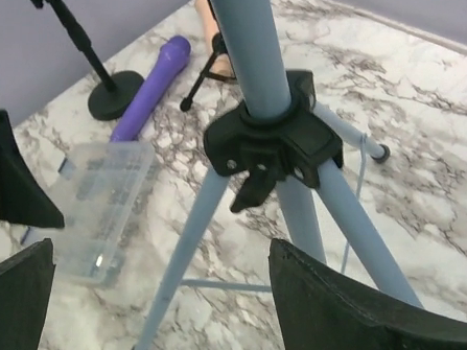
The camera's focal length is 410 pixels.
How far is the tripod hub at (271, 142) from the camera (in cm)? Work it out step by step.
Actual span ≈ 5.1 cm
Edges: (214, 168), (322, 121)
Apparent span = √((322 − 214)² + (168 − 121)²) = 118 px
Depth = focal length × actual span ÷ apparent span = 410 × 5.1 ÷ 118 = 17.7 cm
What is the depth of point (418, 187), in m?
0.42
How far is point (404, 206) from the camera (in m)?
0.42
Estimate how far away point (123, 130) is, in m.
0.61
